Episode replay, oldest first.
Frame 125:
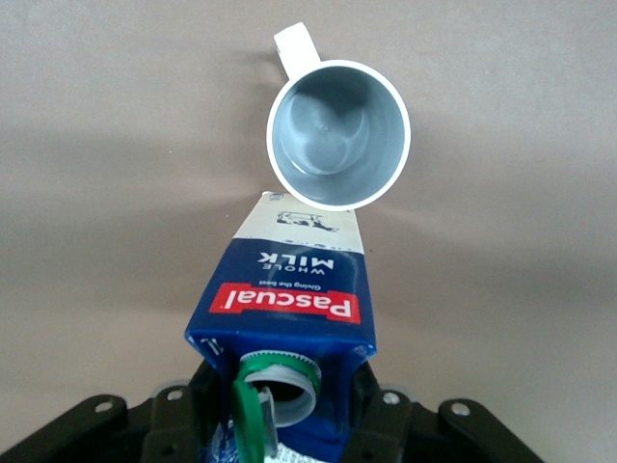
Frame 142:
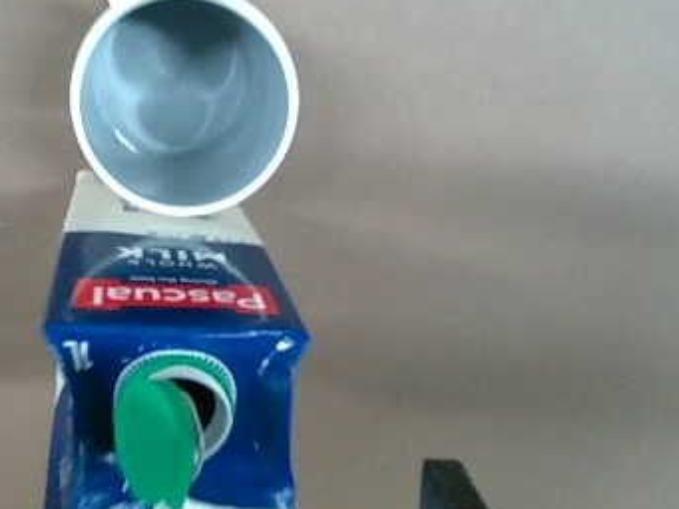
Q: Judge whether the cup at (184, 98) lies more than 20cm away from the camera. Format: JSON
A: {"answer": true}
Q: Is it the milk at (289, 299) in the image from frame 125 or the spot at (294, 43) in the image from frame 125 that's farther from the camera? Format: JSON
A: {"answer": "spot at (294, 43) in the image from frame 125"}
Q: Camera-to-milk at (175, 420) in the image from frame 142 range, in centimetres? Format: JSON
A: {"answer_cm": 17.9}
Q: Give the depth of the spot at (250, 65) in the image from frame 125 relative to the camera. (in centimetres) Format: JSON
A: {"answer_cm": 28.0}
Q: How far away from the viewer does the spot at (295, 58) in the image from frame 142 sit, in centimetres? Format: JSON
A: {"answer_cm": 36.5}
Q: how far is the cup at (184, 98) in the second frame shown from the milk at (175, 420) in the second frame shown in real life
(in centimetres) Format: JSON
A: {"answer_cm": 21.1}
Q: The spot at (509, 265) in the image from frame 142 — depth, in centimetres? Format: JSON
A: {"answer_cm": 43.1}
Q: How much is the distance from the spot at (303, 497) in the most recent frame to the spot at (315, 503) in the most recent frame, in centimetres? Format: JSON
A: {"answer_cm": 0.8}
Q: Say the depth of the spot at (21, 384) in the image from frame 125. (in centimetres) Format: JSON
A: {"answer_cm": 36.4}
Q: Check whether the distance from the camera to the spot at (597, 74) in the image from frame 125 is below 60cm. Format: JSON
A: {"answer": true}
